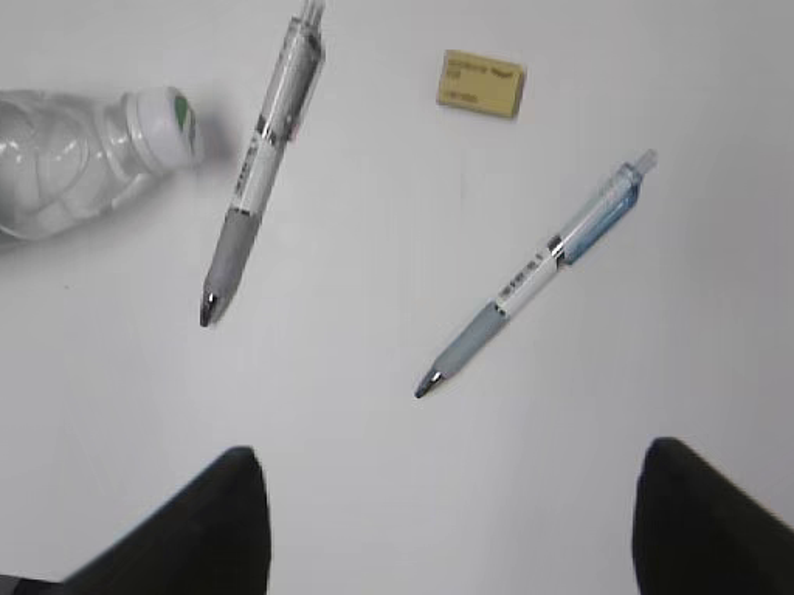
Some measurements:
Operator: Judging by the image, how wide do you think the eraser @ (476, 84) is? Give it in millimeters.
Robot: 21 mm
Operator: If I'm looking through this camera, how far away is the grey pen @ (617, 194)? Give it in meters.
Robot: 0.319 m
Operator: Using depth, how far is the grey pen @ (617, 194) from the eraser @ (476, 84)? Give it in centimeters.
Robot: 7.4 cm
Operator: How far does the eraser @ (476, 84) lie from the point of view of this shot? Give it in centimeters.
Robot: 31.0 cm
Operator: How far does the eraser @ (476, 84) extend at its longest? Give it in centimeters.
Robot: 3.4 cm
